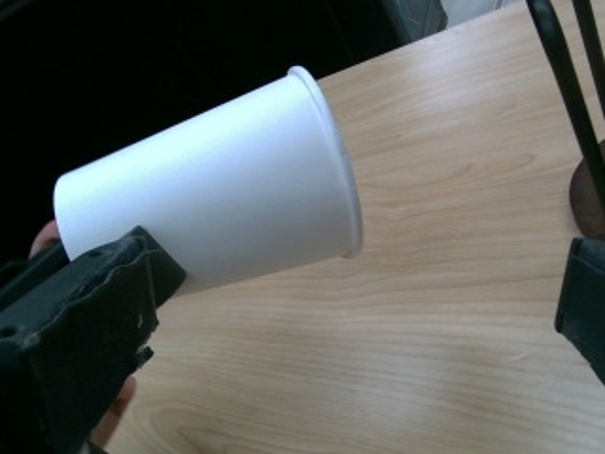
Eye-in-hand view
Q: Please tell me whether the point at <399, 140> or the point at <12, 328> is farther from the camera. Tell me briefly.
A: The point at <399, 140> lies farther out.
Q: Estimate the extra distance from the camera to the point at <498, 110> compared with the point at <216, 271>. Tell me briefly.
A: 176 millimetres farther.
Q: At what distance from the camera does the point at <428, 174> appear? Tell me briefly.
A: Maybe 314 millimetres.
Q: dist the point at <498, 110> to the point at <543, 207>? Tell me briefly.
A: Close to 115 millimetres.
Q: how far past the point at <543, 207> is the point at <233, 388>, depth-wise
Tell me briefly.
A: Close to 49 millimetres.
